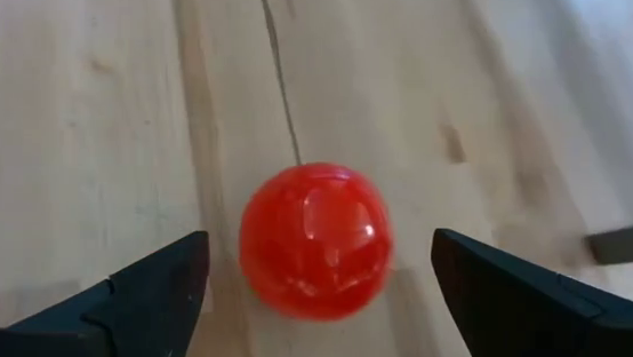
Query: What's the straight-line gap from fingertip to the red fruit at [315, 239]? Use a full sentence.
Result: From the end effector fingertips to the red fruit at [315, 239] it is 0.5 cm.
